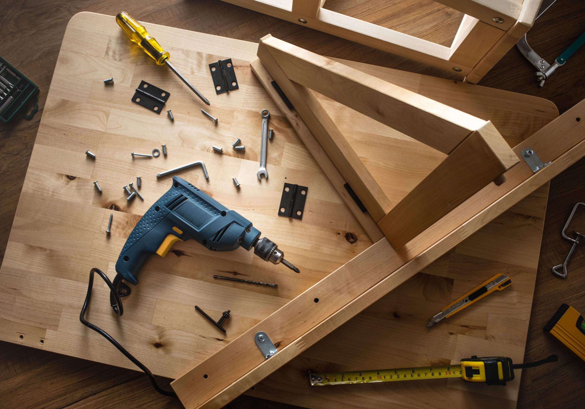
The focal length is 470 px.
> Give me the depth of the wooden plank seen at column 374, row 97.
0.564 metres.
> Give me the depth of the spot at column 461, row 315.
0.743 metres.
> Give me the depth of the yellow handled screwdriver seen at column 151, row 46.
0.747 metres.
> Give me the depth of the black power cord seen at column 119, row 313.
0.713 metres.
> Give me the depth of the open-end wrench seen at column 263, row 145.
0.742 metres.
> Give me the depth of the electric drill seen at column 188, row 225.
0.689 metres.
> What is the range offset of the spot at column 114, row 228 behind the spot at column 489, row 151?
The spot at column 114, row 228 sits 0.265 metres further back.
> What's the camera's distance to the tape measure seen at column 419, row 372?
Roughly 0.720 metres from the viewpoint.
